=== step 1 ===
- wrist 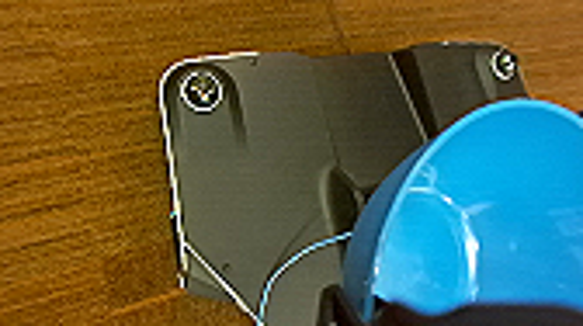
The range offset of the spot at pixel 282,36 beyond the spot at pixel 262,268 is 19.0cm.
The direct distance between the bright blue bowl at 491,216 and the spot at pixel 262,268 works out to 27.8cm.
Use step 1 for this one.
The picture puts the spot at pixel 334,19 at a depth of 61.5cm.
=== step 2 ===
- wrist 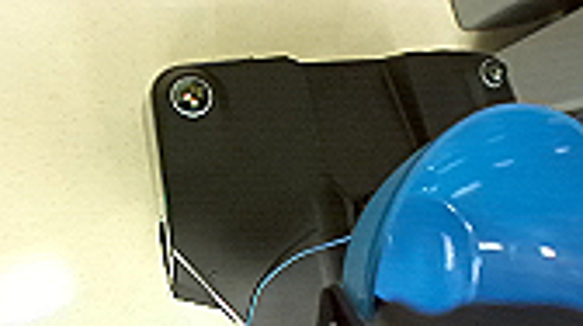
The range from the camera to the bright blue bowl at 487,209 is 18.4cm.
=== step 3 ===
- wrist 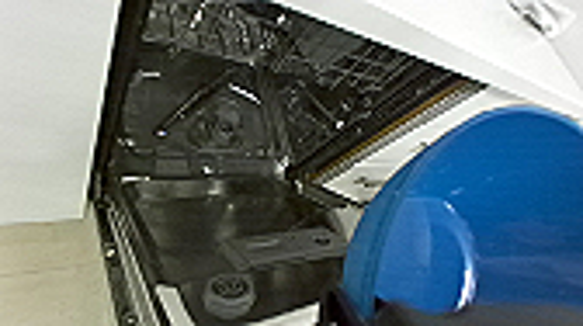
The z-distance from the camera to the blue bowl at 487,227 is 22.1cm.
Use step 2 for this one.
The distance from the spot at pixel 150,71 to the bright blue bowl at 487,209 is 70.6cm.
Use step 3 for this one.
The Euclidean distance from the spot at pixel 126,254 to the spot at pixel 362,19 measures 43.4cm.
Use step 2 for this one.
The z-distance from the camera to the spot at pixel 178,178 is 40.6cm.
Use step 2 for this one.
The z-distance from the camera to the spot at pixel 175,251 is 38.3cm.
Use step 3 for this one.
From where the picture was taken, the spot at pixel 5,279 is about 72.9cm away.
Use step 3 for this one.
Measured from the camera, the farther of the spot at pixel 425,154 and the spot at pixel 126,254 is the spot at pixel 126,254.
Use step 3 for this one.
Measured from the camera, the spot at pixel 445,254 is 21.7cm away.
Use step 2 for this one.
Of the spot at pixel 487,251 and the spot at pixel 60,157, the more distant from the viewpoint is the spot at pixel 60,157.
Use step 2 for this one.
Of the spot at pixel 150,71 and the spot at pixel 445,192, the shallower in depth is the spot at pixel 445,192.
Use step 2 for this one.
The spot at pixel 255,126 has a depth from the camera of 44.3cm.
